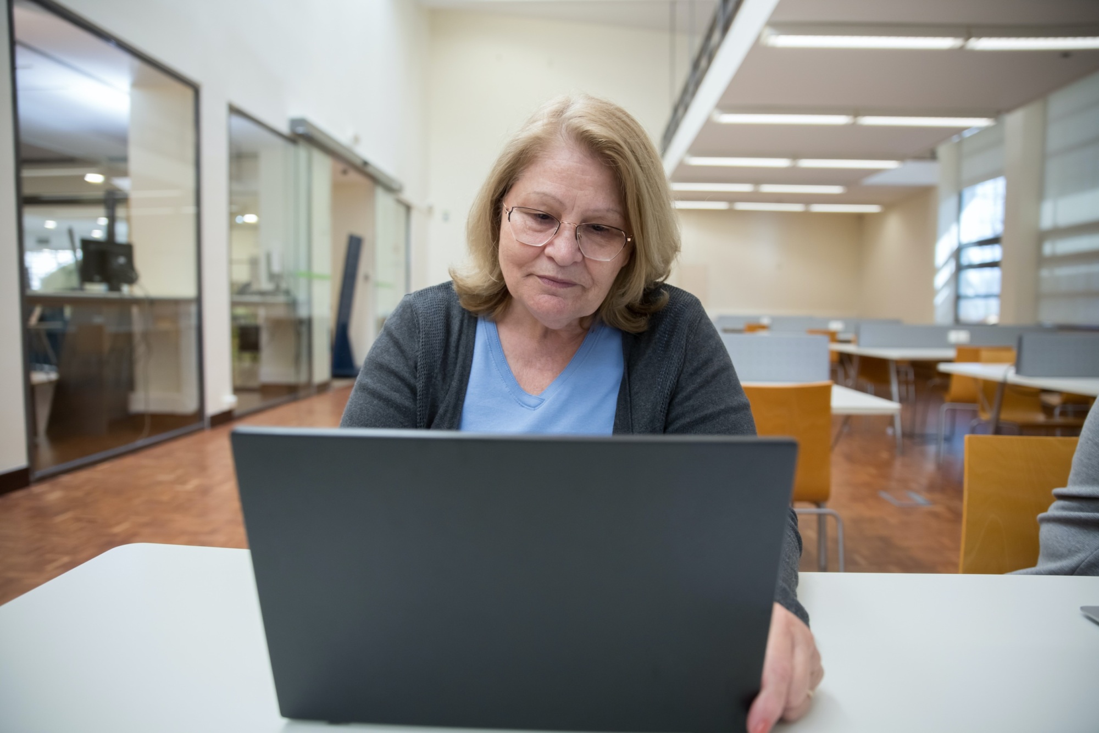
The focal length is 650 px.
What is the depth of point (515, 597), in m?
0.41
